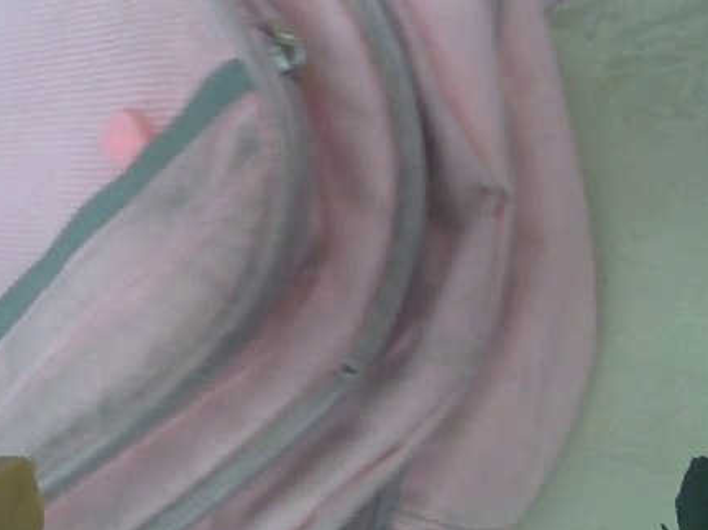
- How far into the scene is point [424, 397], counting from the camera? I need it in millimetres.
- The distance between the lens and point [424, 397] is 156 mm.
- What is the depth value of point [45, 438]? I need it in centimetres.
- Point [45, 438] sits 17.0 cm from the camera.
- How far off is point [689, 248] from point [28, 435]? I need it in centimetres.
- distance from point [28, 435] to point [689, 248] is roughly 20.2 cm
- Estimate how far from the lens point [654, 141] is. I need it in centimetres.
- Point [654, 141] appears at a camera distance of 21.1 cm.
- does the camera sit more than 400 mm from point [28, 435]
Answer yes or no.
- No.
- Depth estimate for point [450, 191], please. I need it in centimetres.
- Point [450, 191] is at a depth of 16.2 cm.
